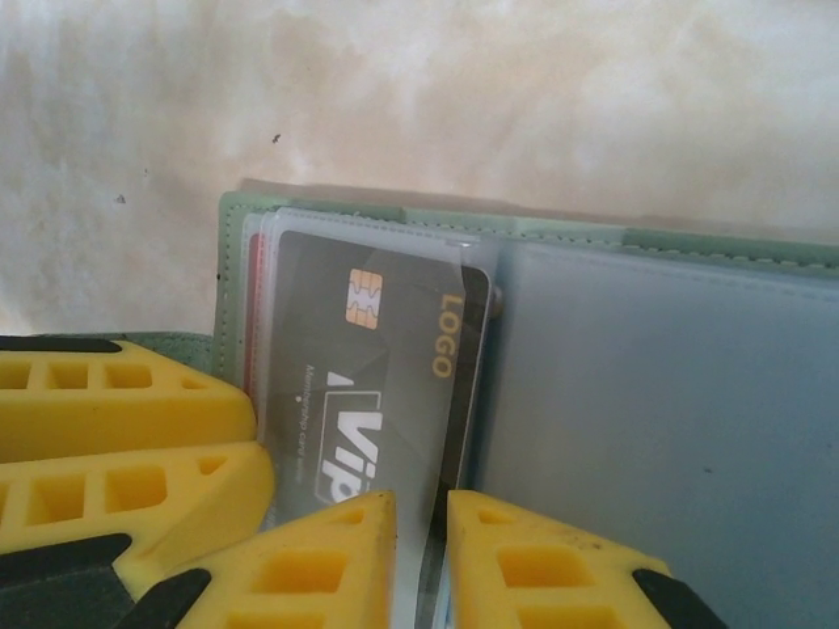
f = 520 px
finger alignment to the grey VIP credit card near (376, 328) (centimetres; use signs: + is left and down) = 0.9, -2.5
EE vertical move in image to aim at the grey-green folding card holder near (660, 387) = up
the grey-green folding card holder left/right of gripper = right
jaw tips to the grey VIP credit card forward along the gripper's axis (centimetres) = 2.5
